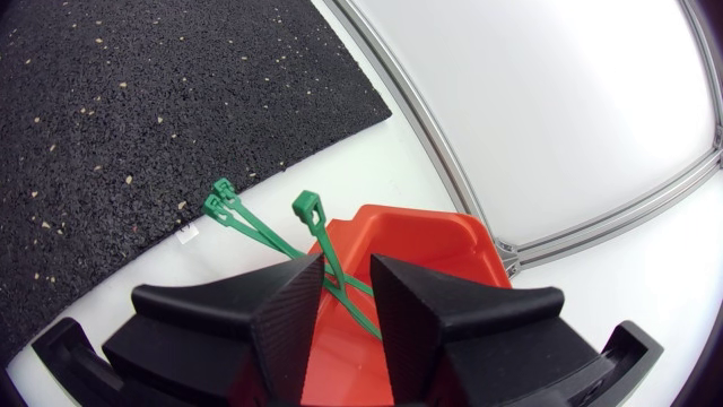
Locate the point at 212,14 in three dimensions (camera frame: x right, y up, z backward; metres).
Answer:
(-0.139, 0.178, -0.185)

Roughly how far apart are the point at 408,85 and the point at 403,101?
30 millimetres

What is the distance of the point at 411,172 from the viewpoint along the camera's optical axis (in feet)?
1.228

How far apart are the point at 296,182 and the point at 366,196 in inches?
3.50

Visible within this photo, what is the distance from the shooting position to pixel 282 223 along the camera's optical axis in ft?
0.625

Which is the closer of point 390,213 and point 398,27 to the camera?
point 390,213

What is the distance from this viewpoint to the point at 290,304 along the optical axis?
64mm

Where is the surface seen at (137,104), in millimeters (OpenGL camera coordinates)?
(-141, 57, -119)

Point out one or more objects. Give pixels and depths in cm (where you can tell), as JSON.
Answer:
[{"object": "green cable tie", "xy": [307, 209]}, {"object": "red box", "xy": [418, 236], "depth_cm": 15.5}]

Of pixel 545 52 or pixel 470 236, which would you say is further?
pixel 545 52

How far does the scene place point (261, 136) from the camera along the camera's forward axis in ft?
0.619

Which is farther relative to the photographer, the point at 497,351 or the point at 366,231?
the point at 366,231

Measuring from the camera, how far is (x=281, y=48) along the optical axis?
24.1 centimetres

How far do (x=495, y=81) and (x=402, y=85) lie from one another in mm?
169

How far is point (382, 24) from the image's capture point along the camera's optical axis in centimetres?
42.1

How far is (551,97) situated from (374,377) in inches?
19.02

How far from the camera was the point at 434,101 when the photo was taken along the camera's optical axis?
1.450ft

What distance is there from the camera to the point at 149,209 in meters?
0.113
